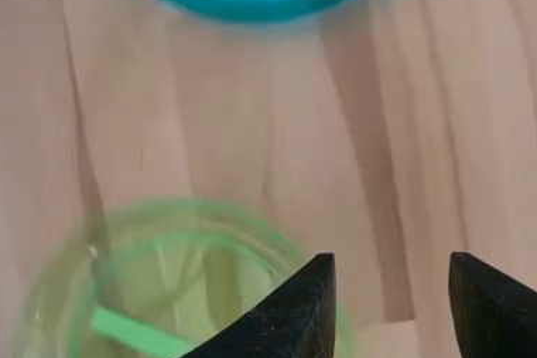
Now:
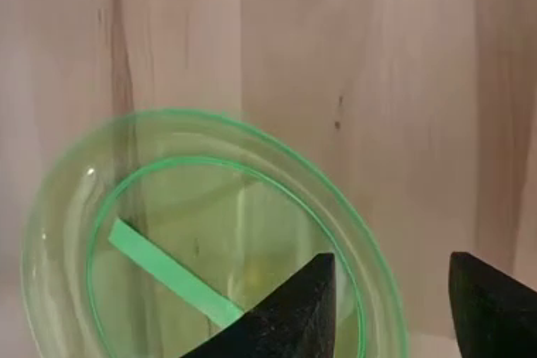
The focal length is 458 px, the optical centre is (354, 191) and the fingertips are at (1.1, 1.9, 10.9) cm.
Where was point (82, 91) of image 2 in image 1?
[56, 206]
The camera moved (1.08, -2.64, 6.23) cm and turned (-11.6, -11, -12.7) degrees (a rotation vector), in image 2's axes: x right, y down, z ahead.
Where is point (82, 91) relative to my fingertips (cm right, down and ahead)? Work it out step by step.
Same point in image 1: (56, 206)
Lens distortion: small
With the camera's turn undone = (56, 206) rotated by (11.6, 11, 12.7) degrees = (176, 64)
Parallax in x = 176 - 82 = 94 px
Pixels from centre = 176 - 354 = -178 px
Depth = (focal length · move right - pixels from centre · move ahead) / parallax = (458 · 1.08 - (-178) · 6.23) / 94 = (494.64 - (-1108.94)) / 94 = 1603.58 / 94 = 17.1 cm
Right of the camera = (x - centre x) · depth / focal length = (82 - 354) · 17.1 / 458 = -10.2 cm
Down from the camera = (y - centre y) · depth / focal length = (91 - 191) · 17.1 / 458 = -3.7 cm
From the fingertips = (right, down, depth) - fingertips = (-10.2, -3.7, 17.1) - (1.1, 1.9, 10.9) = (-11.3, -5.6, 6.2) cm
Is that point where the fingertips would close? no
